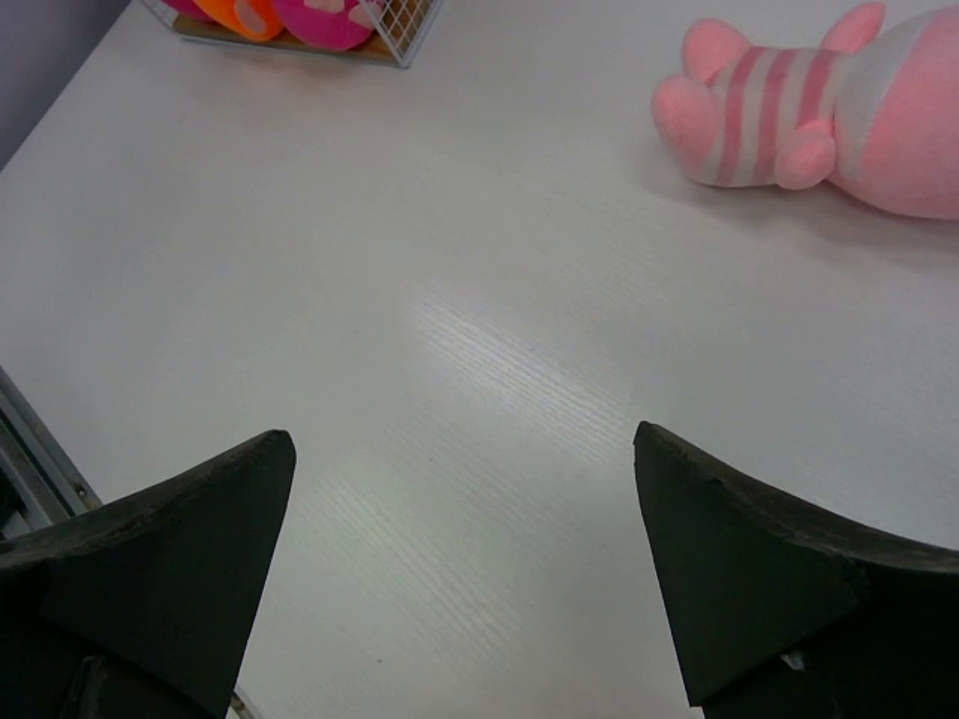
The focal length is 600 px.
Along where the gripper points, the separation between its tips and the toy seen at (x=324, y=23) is 40.3 cm.
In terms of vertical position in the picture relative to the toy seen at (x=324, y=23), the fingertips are further down.
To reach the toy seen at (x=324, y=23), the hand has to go left.
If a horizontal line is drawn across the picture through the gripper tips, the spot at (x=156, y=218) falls above it.
